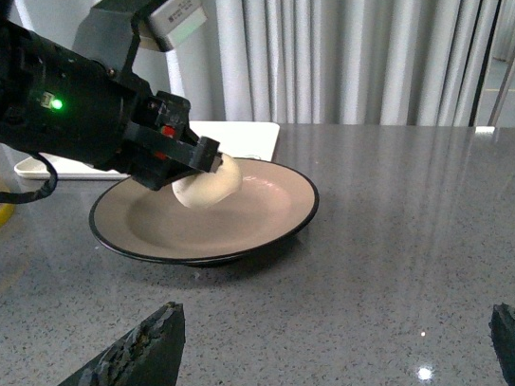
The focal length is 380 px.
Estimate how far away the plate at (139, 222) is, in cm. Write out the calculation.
Actual size ≈ 20.9 cm
Edge pixels: (95, 235), (318, 194)
Apparent size = √((318 - 95)² + (235 - 194)²) = 227 px
Depth = focal length · actual size / apparent size = 380 · 20.9 / 227 = 35.0 cm
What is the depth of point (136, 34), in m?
0.231
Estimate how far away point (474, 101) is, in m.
0.771
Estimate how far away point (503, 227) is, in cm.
43.0
